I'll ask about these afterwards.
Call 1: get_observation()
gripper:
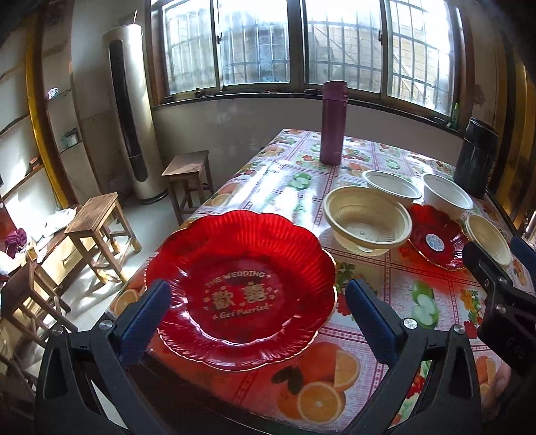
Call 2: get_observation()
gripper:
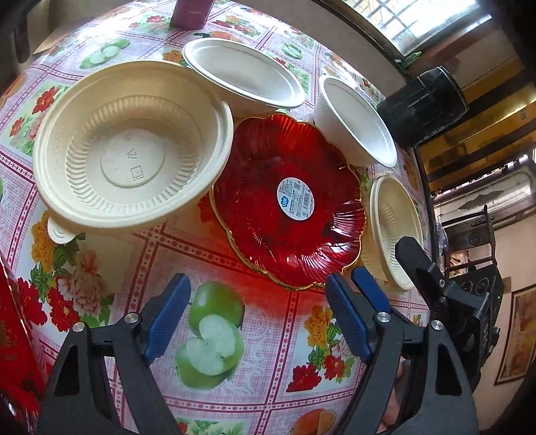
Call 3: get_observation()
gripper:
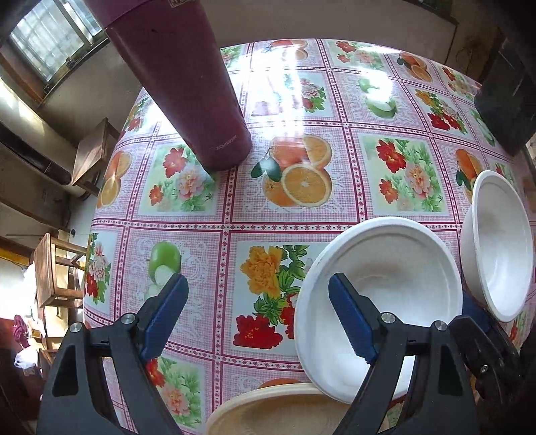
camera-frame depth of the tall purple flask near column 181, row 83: 11 cm.
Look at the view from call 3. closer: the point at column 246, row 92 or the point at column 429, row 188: The point at column 429, row 188.
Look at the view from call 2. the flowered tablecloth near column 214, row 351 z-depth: 13 cm.
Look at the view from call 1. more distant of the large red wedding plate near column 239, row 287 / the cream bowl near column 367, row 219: The cream bowl.
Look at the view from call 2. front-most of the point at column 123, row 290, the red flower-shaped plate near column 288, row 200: The point at column 123, row 290.
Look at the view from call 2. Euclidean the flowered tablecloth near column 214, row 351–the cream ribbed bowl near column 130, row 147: 17 cm.
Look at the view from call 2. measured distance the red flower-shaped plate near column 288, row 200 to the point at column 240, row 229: 7 cm.
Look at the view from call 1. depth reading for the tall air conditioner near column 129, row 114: 130 cm.
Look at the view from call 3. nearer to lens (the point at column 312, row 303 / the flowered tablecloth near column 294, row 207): The point at column 312, row 303.
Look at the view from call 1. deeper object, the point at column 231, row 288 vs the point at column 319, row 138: The point at column 319, row 138.
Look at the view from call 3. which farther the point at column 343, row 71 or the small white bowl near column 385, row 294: The point at column 343, row 71.
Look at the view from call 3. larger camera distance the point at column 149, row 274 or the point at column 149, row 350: The point at column 149, row 274.
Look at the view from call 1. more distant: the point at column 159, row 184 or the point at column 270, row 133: The point at column 159, row 184.
